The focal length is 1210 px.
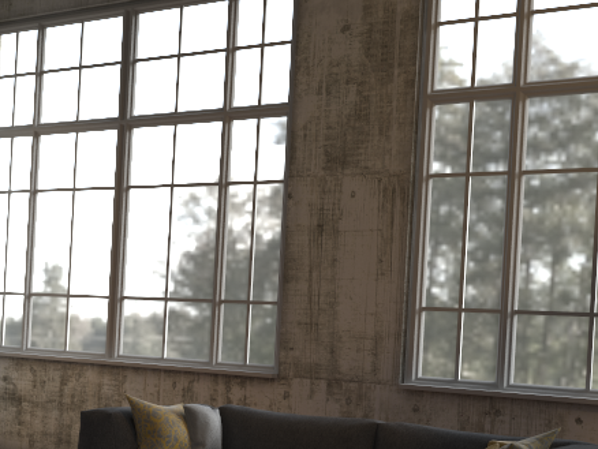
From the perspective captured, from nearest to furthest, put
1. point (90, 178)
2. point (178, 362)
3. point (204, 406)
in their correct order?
point (204, 406) → point (178, 362) → point (90, 178)

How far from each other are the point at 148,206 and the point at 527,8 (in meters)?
3.83

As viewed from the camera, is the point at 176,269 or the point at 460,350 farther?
the point at 176,269

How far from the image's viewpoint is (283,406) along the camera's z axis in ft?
33.1

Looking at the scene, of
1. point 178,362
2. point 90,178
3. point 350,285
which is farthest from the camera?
point 90,178

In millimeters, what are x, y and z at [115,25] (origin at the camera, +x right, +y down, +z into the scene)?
(-1752, -1891, 11615)

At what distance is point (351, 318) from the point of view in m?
9.83

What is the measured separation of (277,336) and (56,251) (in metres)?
2.76

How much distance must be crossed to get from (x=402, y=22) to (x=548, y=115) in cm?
144

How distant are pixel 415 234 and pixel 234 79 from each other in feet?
7.58

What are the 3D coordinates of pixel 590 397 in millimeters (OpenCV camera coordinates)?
(2060, 1239, 8770)

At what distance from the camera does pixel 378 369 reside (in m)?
9.65

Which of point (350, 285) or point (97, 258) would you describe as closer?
point (350, 285)

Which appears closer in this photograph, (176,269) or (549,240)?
(549,240)

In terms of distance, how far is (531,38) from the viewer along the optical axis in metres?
9.35

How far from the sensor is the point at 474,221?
9.43 m

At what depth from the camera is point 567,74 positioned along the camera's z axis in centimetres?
918

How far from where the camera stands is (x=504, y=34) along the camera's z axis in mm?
9470

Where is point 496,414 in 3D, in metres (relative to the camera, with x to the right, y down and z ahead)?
(1.46, 1.41, 9.09)

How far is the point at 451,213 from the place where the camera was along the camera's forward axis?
9.54 metres

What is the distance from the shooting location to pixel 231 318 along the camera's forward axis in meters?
10.6

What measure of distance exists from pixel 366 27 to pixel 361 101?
59 centimetres

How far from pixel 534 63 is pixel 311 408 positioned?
10.5 ft
